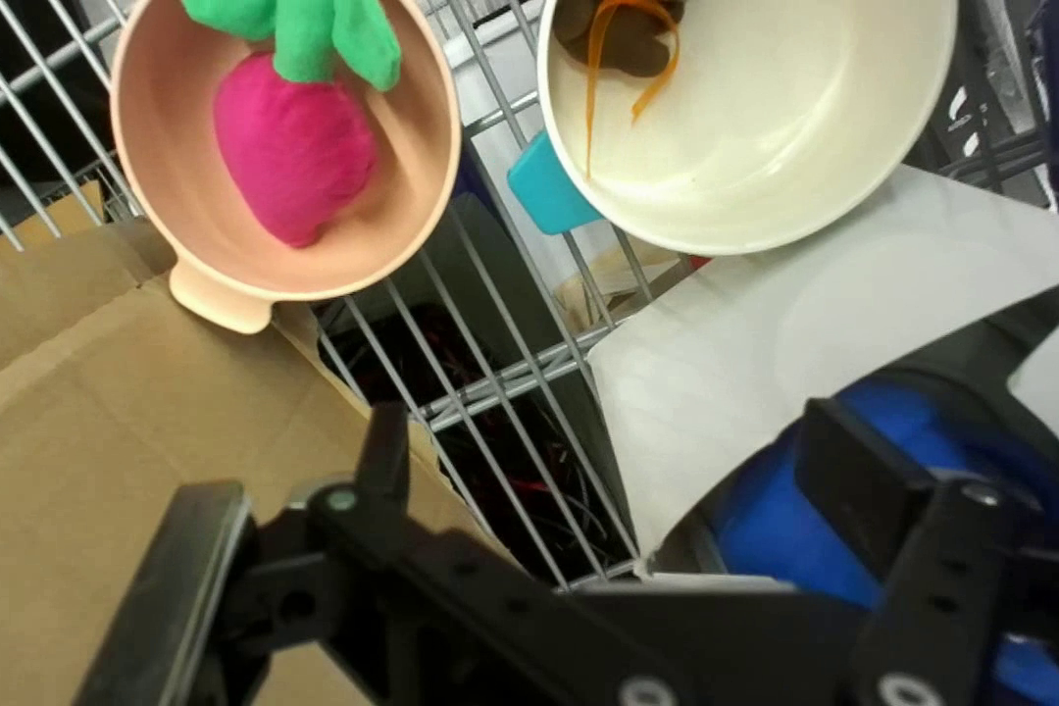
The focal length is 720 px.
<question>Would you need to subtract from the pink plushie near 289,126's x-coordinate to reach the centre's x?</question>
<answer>No</answer>
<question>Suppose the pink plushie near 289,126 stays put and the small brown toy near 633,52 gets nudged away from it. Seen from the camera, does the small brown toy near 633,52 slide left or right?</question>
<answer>Right</answer>
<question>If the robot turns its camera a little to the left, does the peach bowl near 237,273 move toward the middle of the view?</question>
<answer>Yes</answer>
